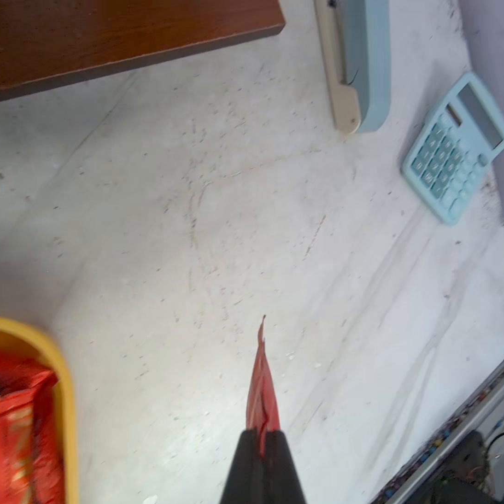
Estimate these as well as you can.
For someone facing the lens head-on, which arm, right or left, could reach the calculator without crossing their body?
left
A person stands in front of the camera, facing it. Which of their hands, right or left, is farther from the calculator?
right
